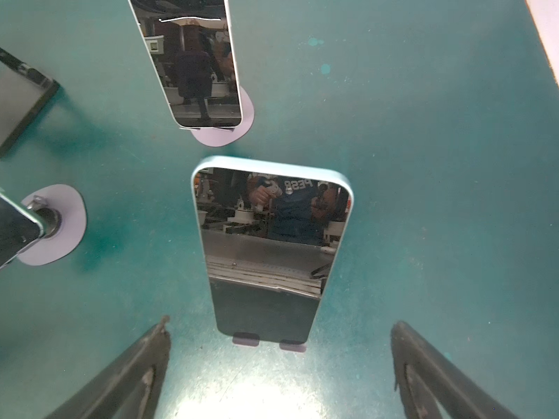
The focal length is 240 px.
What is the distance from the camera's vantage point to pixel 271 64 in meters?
0.31

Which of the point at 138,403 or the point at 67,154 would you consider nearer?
the point at 138,403

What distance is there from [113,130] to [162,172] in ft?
0.28

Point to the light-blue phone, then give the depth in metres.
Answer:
(270, 250), 0.121 metres

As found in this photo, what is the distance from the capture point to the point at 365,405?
0.754 feet

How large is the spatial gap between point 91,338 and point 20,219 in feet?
0.41

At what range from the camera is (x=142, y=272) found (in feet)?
0.84

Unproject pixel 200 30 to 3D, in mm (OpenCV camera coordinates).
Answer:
(-61, -130, 179)

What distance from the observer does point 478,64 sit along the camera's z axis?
30.5cm

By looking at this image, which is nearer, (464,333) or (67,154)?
(464,333)

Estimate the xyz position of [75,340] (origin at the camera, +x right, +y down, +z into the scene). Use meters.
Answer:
(-0.207, 0.124, 0.244)

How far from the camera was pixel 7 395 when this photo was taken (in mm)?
235

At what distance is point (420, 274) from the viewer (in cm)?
25.3

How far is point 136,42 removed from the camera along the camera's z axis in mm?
318

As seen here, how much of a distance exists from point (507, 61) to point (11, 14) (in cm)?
69.0

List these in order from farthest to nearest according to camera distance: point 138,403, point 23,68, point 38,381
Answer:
point 23,68, point 38,381, point 138,403

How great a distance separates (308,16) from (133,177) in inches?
12.16

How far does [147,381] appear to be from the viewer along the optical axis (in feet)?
0.27
